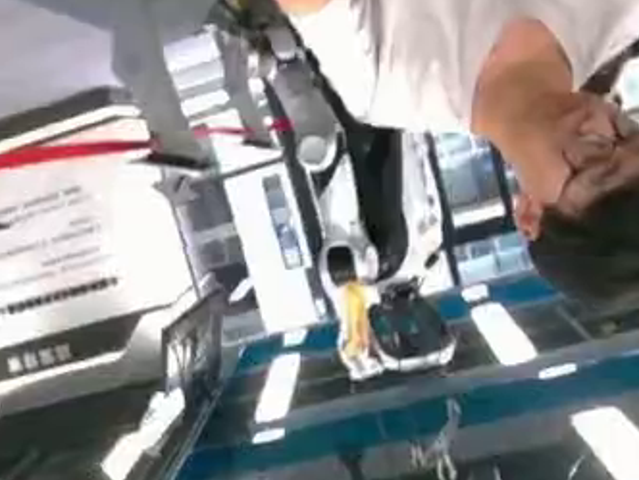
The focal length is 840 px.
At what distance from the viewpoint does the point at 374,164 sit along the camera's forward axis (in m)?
2.13

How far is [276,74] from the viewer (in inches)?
79.79

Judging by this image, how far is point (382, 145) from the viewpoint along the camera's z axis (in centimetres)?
213.8

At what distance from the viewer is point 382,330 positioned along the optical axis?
2285 mm
